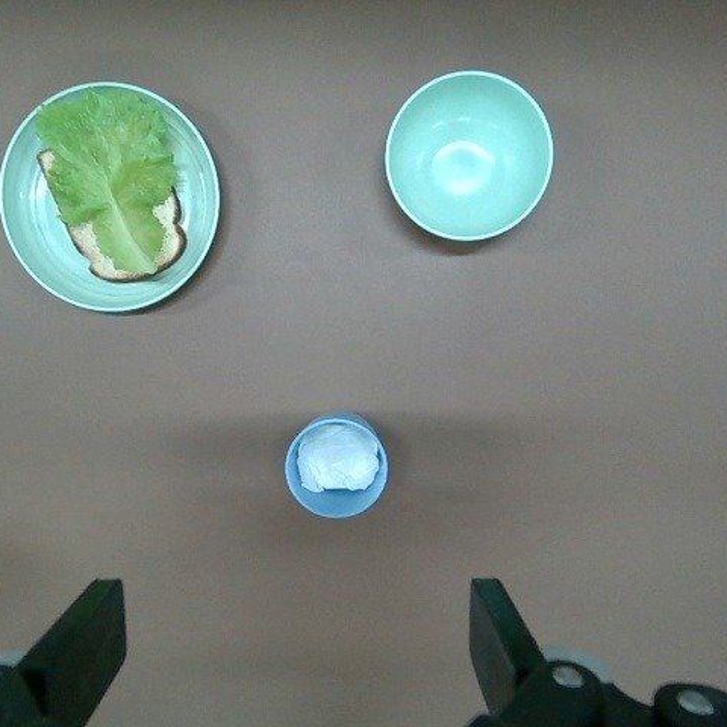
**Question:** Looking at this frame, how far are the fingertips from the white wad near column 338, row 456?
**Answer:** Around 33.2 centimetres to the white wad near column 338, row 456.

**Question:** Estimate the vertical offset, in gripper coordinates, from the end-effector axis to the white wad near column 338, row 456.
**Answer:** Move the gripper 4.0 centimetres down.

